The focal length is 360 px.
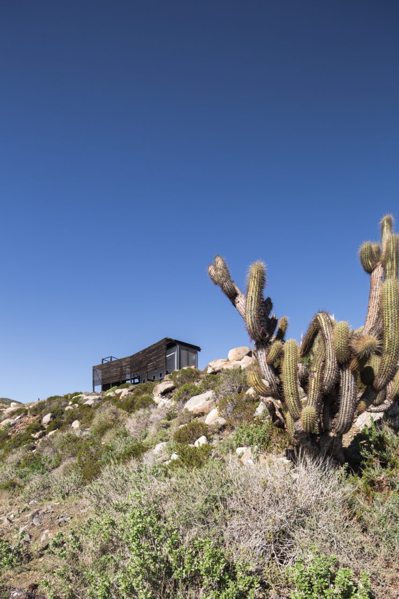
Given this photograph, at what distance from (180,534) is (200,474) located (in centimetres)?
126

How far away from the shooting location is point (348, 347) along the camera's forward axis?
6.21 metres

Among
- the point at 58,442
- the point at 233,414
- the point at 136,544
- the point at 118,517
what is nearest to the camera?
the point at 136,544

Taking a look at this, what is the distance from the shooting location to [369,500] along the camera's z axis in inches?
217

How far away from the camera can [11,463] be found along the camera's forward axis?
15234 millimetres

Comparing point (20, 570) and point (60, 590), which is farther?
point (20, 570)

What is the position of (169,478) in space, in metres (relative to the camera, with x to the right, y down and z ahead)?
(-0.56, 3.31, 6.60)

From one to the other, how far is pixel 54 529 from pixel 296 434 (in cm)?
534

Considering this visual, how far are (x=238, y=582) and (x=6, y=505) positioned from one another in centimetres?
927

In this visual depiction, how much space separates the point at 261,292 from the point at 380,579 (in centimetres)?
463

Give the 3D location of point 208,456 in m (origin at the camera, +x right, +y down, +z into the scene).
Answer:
(0.21, 3.54, 8.01)

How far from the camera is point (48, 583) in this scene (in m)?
4.57

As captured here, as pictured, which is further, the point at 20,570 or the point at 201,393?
the point at 201,393

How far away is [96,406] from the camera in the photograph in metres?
21.6

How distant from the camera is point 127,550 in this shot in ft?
14.9

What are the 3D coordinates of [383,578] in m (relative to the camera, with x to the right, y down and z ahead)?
(2.13, 3.23, 4.11)

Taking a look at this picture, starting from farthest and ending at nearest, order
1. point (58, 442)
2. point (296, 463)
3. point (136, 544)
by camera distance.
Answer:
point (58, 442), point (296, 463), point (136, 544)

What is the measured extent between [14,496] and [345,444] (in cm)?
995

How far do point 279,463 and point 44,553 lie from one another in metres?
4.37

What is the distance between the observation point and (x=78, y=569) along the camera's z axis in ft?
16.2

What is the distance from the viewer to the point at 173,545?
419 cm

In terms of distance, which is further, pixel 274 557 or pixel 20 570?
pixel 20 570

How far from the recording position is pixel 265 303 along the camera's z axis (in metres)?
7.39
